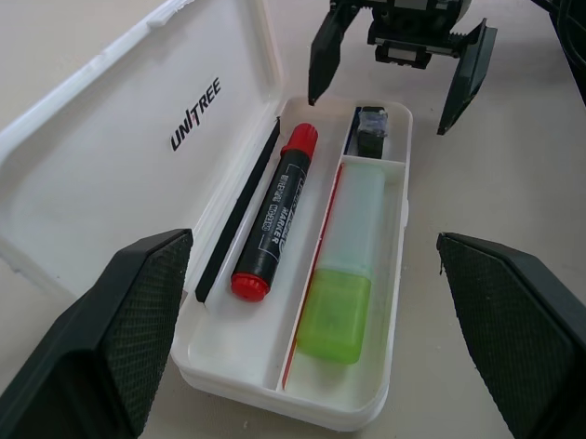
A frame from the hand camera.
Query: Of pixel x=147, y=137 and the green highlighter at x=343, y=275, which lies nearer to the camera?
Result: pixel x=147, y=137
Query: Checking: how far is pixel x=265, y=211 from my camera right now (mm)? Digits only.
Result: 191
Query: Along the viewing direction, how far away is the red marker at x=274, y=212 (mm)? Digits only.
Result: 190
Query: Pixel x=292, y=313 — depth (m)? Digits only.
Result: 0.170
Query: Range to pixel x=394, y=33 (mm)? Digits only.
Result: 225
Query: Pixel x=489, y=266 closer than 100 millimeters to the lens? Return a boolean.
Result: true
